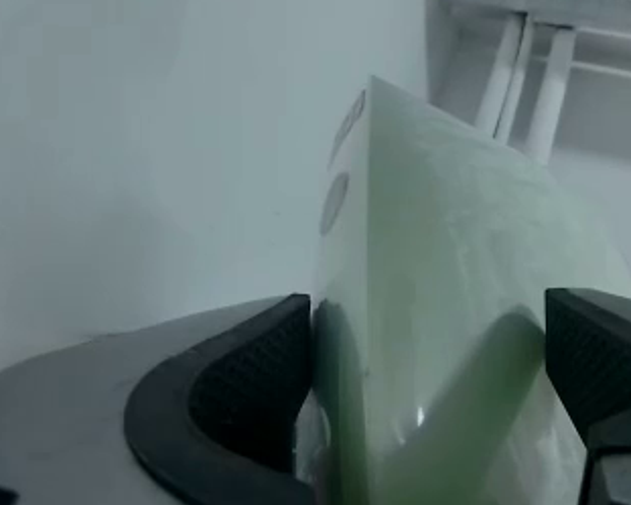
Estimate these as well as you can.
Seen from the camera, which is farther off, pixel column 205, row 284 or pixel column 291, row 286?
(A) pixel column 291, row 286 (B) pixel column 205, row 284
(A) pixel column 291, row 286
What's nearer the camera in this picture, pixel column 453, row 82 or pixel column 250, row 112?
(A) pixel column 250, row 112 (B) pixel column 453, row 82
(A) pixel column 250, row 112
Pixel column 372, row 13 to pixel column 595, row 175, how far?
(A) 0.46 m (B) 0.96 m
(B) 0.96 m
